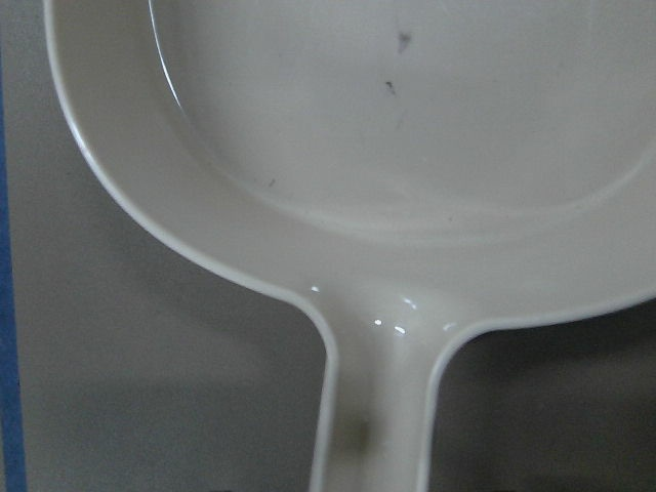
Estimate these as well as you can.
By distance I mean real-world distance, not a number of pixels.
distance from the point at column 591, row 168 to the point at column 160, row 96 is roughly one hundred sixty-one millimetres
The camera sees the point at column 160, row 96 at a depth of one hundred seventy-nine millimetres.
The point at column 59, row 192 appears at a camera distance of one hundred eighty-nine millimetres.
